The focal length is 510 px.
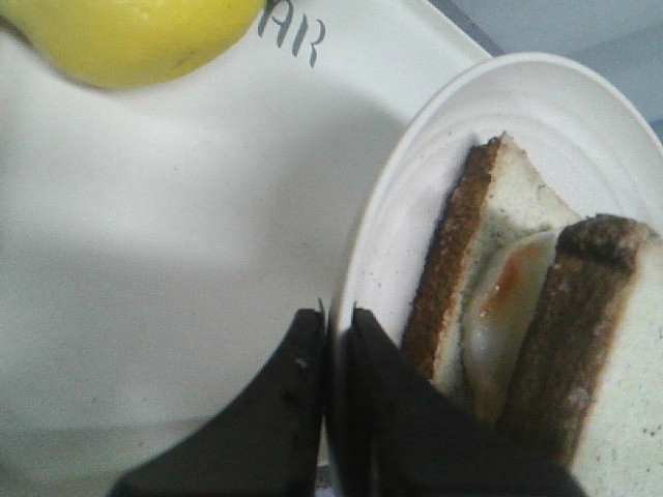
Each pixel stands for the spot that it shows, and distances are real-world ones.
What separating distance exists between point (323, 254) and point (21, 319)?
0.129 meters

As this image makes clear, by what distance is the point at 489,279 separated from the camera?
15.4 centimetres

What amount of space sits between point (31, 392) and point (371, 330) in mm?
106

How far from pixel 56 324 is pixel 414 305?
0.363ft

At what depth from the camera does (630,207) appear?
22.0cm

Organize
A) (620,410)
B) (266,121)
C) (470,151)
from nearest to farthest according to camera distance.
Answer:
(620,410) < (470,151) < (266,121)

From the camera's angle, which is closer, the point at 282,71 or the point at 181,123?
the point at 181,123

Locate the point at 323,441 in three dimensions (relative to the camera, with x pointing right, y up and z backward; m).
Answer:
(-0.002, -0.057, -0.134)

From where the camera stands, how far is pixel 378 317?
6.06 inches

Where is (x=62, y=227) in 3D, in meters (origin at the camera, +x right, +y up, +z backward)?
(-0.086, -0.001, -0.162)

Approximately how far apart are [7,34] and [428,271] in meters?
0.152

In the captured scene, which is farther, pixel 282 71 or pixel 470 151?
pixel 282 71

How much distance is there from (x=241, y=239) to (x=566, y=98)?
13.6cm

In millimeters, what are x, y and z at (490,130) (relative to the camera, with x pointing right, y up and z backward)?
(57, 34, -183)

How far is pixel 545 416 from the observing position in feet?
0.413

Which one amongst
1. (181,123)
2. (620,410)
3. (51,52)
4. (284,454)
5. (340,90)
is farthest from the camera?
(340,90)

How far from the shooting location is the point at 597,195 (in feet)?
0.703

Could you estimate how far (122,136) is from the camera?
18.2 cm

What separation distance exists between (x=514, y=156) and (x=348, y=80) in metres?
0.134

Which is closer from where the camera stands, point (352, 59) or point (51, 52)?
point (51, 52)

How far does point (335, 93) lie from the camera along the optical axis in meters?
0.270

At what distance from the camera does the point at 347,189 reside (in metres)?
0.264

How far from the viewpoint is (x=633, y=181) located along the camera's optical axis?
0.707 ft
